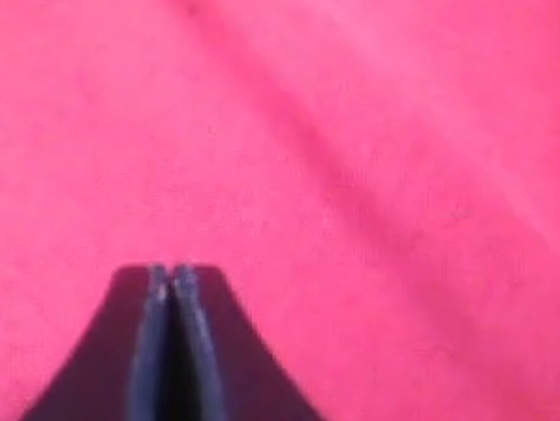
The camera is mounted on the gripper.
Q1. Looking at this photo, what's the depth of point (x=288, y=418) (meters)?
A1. 0.085 m

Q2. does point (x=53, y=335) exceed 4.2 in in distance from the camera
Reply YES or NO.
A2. YES

